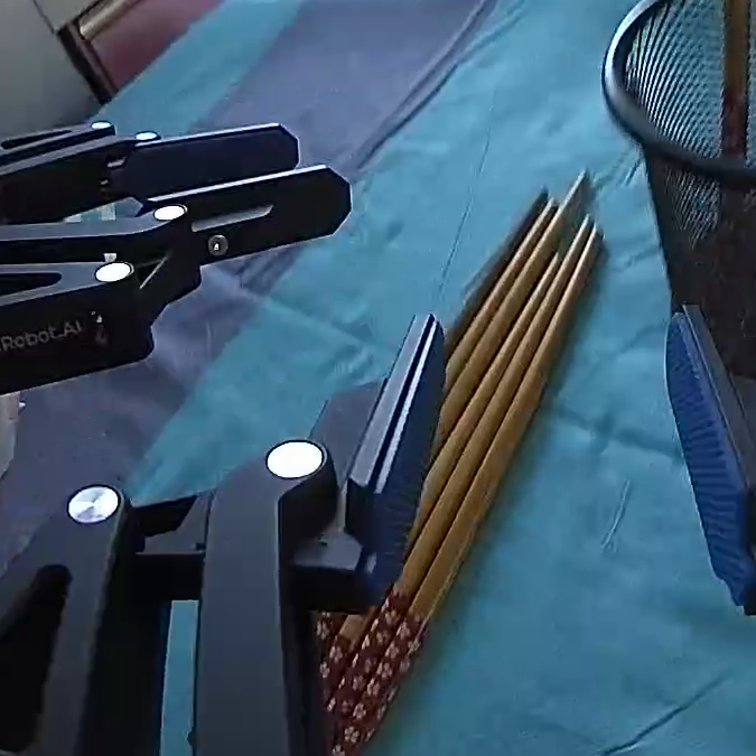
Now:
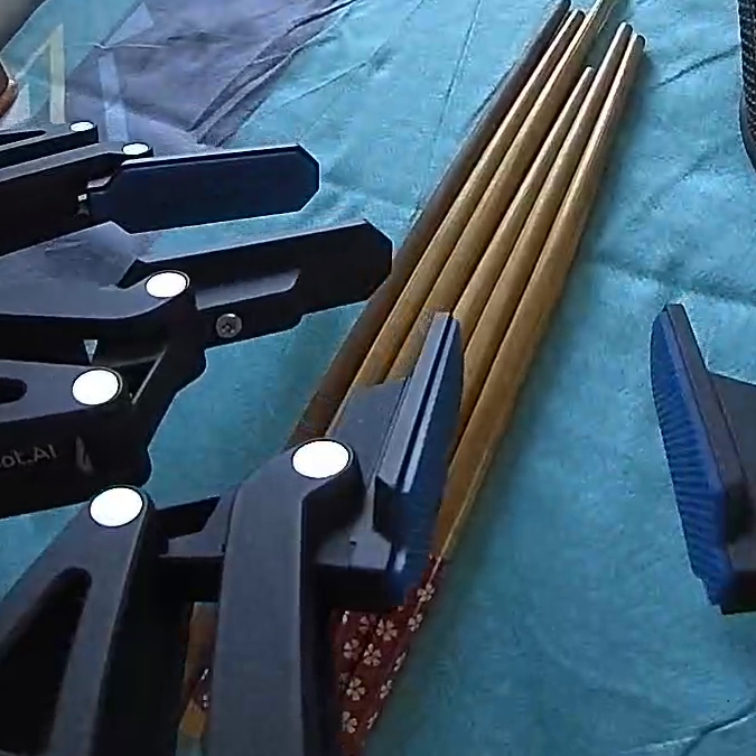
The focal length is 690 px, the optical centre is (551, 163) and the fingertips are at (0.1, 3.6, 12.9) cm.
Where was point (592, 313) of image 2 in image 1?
[545, 455]
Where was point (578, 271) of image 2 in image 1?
[537, 421]
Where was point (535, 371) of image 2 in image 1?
[499, 498]
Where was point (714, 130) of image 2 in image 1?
[649, 313]
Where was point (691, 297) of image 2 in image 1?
[618, 445]
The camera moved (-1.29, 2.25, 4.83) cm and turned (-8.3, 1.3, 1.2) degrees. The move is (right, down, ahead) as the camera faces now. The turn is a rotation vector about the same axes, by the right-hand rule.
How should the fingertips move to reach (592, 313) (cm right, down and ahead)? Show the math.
Match in image 1: (545, 455)
Lens distortion: noticeable, but triangulation still works here
With the camera's turn undone = (545, 455) rotated by (8.3, -1.3, -1.2) degrees = (535, 344)
Disparity in x = 535 − 592 = -57 px
Pixels from centre = 535 − 551 = -16 px
Depth = (focal length × move right − pixels from centre × move ahead) / disparity = (690 × (-1.29) − (-16) × 4.83) / (-57) = (-890.1 − (-77.28)) / (-57) = -812.82 / (-57) = 14.3 cm
Right of the camera = (x − centre x) × depth / focal length = (592 − 551) × 14.3 / 690 = 0.8 cm
Down from the camera = (y − centre y) × depth / focal length = (313 − 163) × 14.3 / 690 = 3.1 cm
From the fingertips = (right, down, depth) − fingertips = (0.8, 3.1, 14.3) − (0.1, 3.6, 12.9) = (0.7, -0.5, 1.4) cm
Would the fingertips close on that exact spot? maybe
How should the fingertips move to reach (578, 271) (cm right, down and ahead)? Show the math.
Match in image 1: (537, 421)
Lens distortion: small
With the camera's turn undone = (537, 421) rotated by (8.3, -1.3, -1.2) degrees = (526, 313)
Disparity in x = 526 − 578 = -52 px
Pixels from centre = 526 − 551 = -25 px
Depth = (focal length × move right − pixels from centre × move ahead) / disparity = (690 × (-1.29) − (-25) × 4.83) / (-52) = (-890.1 − (-120.75)) / (-52) = -769.35 / (-52) = 14.8 cm
Right of the camera = (x − centre x) × depth / focal length = (578 − 551) × 14.8 / 690 = 0.6 cm
Down from the camera = (y − centre y) × depth / focal length = (271 − 163) × 14.8 / 690 = 2.3 cm
From the fingertips = (right, down, depth) − fingertips = (0.6, 2.3, 14.8) − (0.1, 3.6, 12.9) = (0.5, -1.3, 1.9) cm
Would the fingertips close on that exact spot? no
